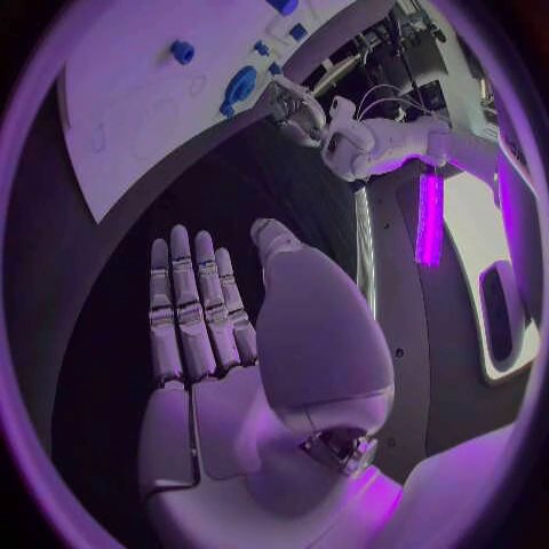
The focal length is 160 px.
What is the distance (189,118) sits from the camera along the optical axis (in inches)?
5.84

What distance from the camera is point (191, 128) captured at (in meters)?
0.172

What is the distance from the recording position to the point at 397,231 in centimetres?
173.1
